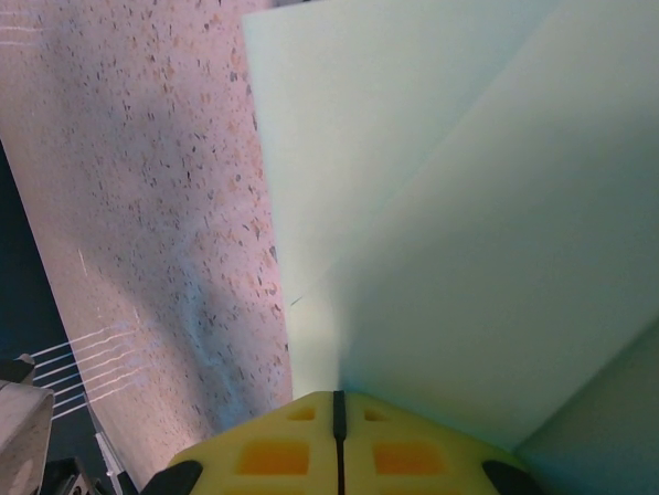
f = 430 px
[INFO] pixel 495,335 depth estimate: 6.1 cm
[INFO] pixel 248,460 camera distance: 6.7 cm
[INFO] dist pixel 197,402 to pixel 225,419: 3.2 cm
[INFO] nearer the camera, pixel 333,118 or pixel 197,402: pixel 333,118
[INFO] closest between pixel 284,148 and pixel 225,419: pixel 284,148
